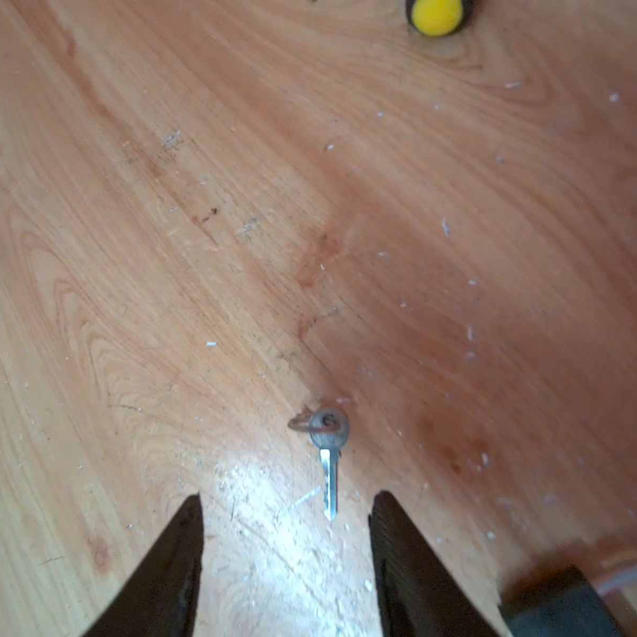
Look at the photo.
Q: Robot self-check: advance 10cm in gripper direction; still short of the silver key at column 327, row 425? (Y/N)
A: N
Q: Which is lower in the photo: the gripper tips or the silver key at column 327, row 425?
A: the gripper tips
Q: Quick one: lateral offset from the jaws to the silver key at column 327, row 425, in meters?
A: right 0.017m
